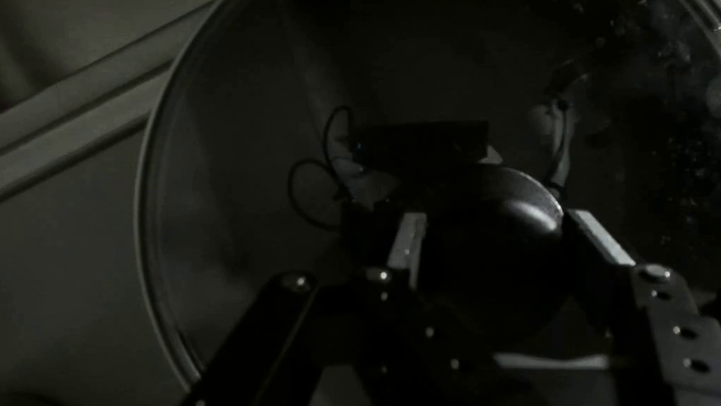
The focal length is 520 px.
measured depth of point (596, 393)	87 millimetres
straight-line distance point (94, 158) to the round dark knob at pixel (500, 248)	262 millimetres
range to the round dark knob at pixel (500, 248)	150 millimetres
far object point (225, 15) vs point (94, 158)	Point (94, 158)
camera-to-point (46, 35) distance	477 millimetres
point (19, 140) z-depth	315 millimetres
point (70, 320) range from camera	333 millimetres
